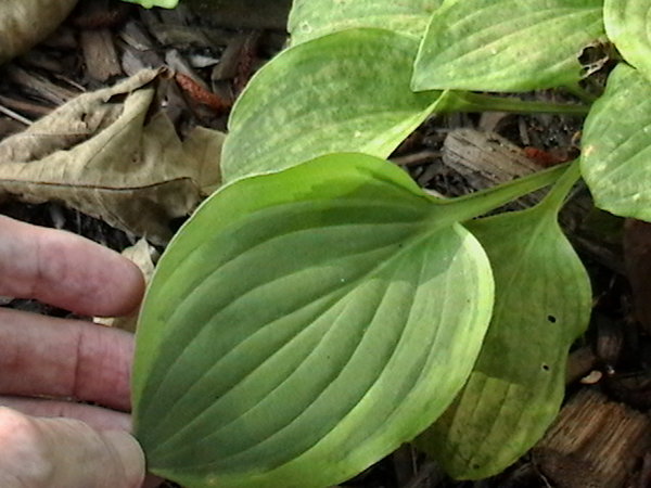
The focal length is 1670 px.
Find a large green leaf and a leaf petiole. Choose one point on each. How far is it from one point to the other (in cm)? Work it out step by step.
Large green leaf: pixel (515, 345), depth ≈ 36.0 cm
Leaf petiole: pixel (506, 104), depth ≈ 39.4 cm
Offset across the image ≈ 5.5 cm
Depth offset = 39.4 - 36.0 = 3.4 cm
Straight-line distance = √(offset across the image² + depth offset²) = √(5.5² + 3.4²) = 6.5 cm
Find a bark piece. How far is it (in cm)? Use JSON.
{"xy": [485, 157], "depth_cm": 41.7}
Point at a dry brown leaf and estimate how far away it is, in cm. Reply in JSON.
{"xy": [147, 268], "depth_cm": 41.0}
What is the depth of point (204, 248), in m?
0.34
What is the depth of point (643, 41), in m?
0.33
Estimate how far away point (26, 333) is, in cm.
37.4
